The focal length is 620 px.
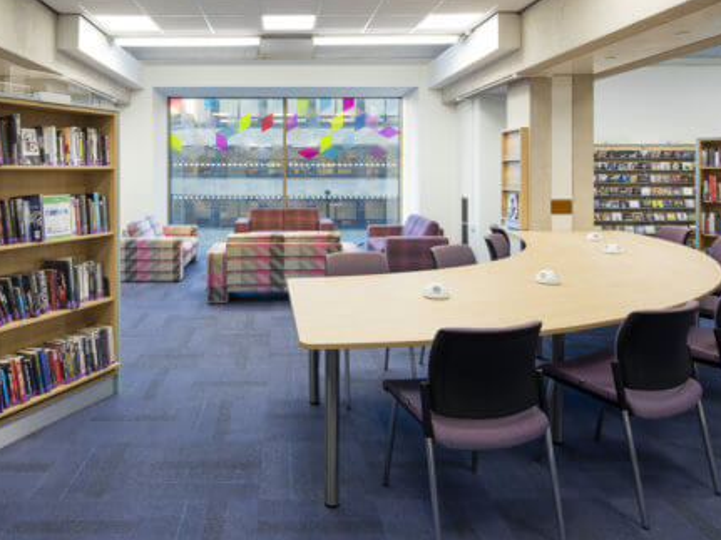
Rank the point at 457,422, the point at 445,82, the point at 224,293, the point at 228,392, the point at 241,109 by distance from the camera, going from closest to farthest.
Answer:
the point at 457,422, the point at 228,392, the point at 224,293, the point at 445,82, the point at 241,109

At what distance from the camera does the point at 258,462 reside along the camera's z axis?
3.15 metres

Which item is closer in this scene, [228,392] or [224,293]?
[228,392]

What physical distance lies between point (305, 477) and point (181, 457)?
70cm

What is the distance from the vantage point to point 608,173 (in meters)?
10.7

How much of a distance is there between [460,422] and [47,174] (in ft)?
9.74

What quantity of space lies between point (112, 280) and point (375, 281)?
1.77 metres

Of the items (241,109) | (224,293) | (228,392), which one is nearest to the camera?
(228,392)

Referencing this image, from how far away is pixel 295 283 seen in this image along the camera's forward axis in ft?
12.5

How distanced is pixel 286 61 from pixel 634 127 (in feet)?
20.4

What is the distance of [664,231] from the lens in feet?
22.2

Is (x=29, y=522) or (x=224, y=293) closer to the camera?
(x=29, y=522)

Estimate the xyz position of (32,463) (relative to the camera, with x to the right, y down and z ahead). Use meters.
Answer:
(-1.68, 0.99, 3.09)

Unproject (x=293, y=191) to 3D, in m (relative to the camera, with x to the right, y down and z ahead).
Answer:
(-1.33, -1.56, 12.10)

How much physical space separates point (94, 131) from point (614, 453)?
359cm

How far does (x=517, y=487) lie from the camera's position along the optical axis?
2953mm

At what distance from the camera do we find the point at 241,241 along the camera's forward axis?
7.29 meters

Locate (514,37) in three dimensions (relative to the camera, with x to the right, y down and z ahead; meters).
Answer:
(1.84, -2.79, 7.43)

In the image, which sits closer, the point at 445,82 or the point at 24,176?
the point at 24,176

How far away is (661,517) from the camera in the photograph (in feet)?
8.89

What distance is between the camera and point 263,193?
12102 mm

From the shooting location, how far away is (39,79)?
3531 millimetres

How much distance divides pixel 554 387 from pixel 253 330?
3373mm
